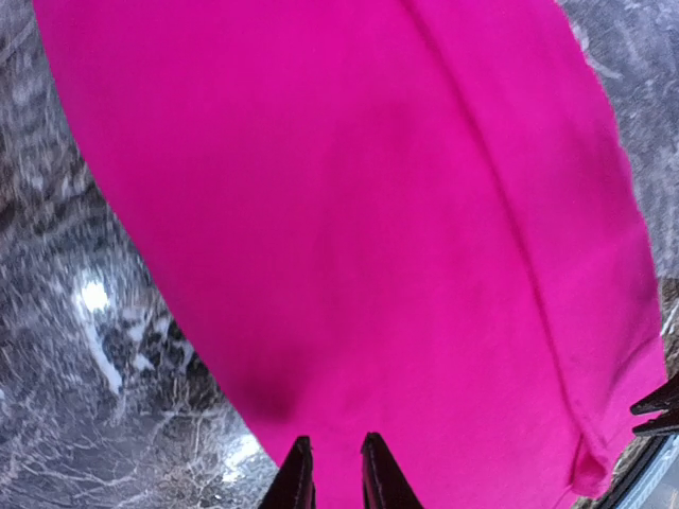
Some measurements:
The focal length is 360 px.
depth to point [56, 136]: 10cm
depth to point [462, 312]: 14cm
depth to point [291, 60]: 12cm
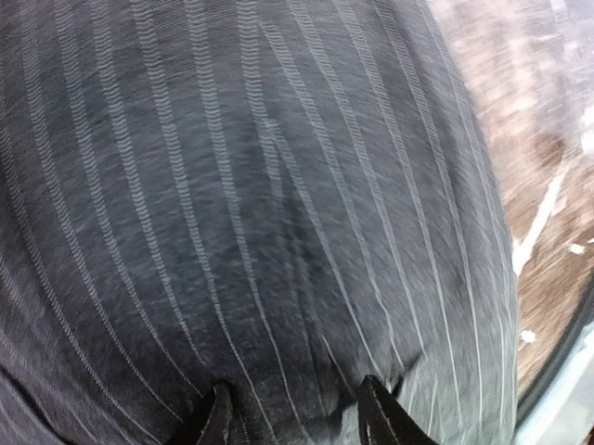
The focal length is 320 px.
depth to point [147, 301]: 8cm
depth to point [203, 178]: 9cm
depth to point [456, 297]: 12cm
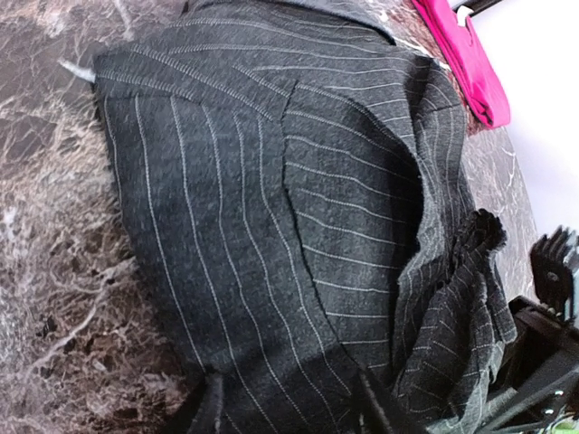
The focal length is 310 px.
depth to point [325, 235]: 12cm
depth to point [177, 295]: 9cm
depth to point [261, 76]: 12cm
